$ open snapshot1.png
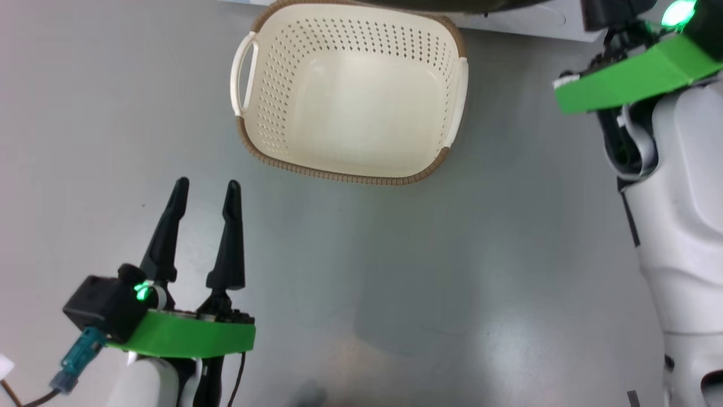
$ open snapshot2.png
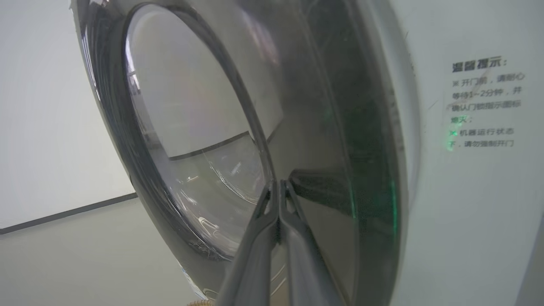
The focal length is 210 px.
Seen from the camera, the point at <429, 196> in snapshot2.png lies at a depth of 11.3 centimetres.
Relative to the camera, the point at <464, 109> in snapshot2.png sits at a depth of 9.2 centimetres.
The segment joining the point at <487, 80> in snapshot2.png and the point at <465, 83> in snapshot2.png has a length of 0.7 centimetres.
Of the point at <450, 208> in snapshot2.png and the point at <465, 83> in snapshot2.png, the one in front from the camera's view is the point at <465, 83> in snapshot2.png.
